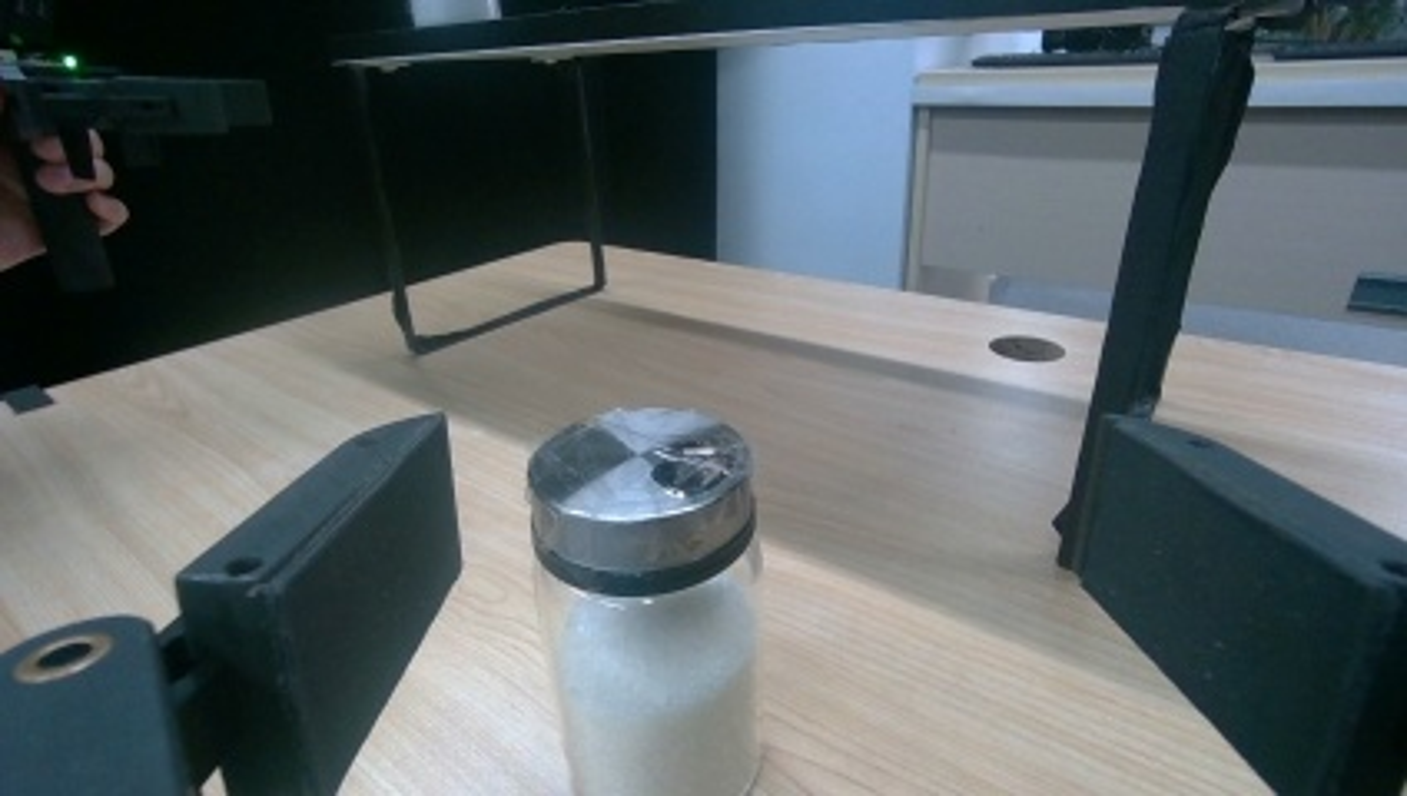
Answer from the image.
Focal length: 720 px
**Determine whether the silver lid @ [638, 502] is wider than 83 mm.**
nope

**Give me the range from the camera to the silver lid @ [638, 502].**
roughly 19.1 cm

